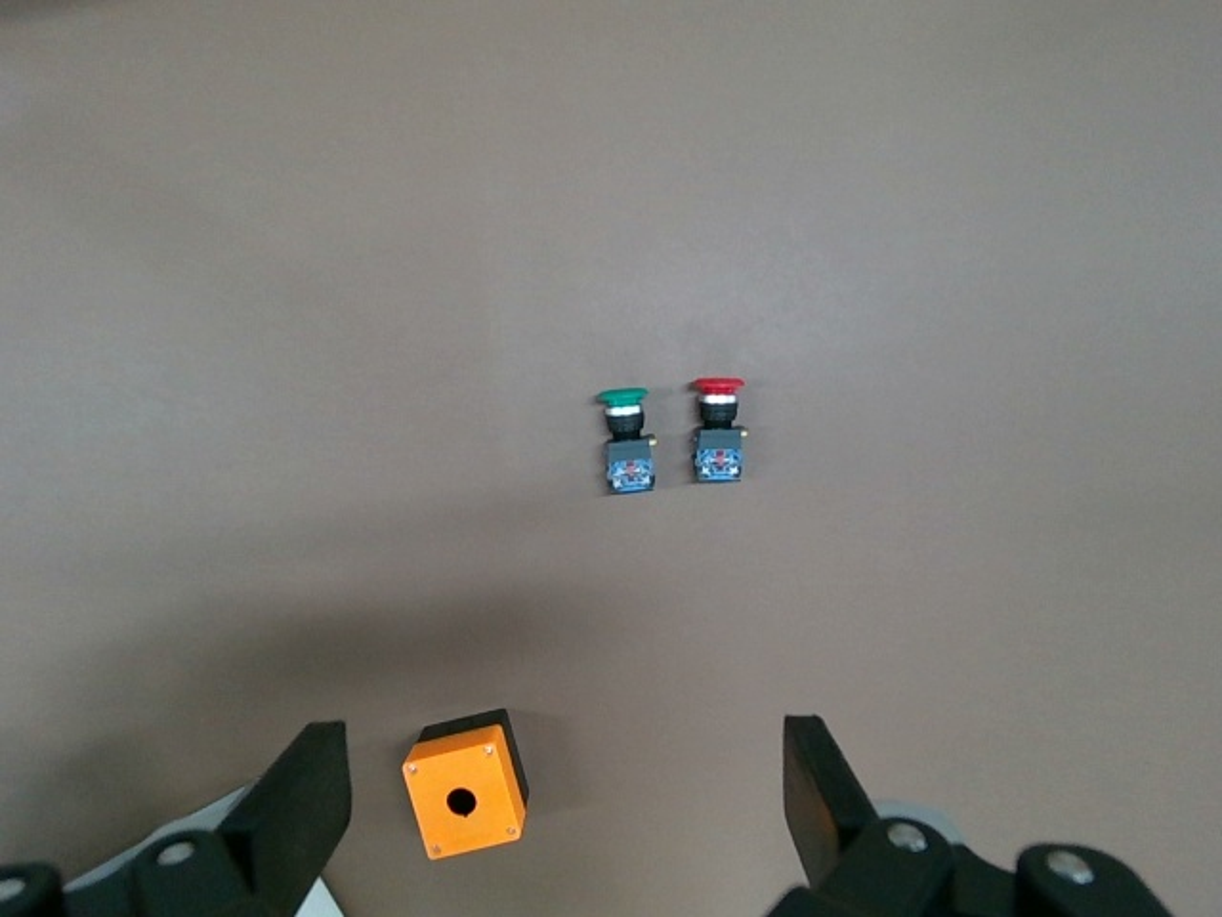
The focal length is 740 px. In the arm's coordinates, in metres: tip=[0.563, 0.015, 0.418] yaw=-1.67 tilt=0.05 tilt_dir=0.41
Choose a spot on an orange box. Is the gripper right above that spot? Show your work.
Orange box: pixel (464, 778)
Going straight down, the gripper lands at: (610, 499)
Error right in the picture: about -0.110 m
Error up in the picture: about -0.199 m
Picture right, in the arm's axes = (cos(yaw), sin(yaw)) = (cos(-1.67), sin(-1.67)) = (-0.099, -0.995)
Picture up, in the arm's axes = (-sin(yaw), cos(yaw)) = (0.995, -0.099)
Move = error right * picture right + error up * picture up = -0.110 * (-0.099, -0.995) + (-0.199) * (0.995, -0.099) = (-0.187, 0.129) m
Goal = tip + move = (0.563, 0.015) + (-0.187, 0.129) = (0.376, 0.144) m
Length of the move = sqrt((-0.187)^2 + 0.129^2) = 0.227 m
Lined up (within 0.02 m)? 0.227 >= 0.02, so no
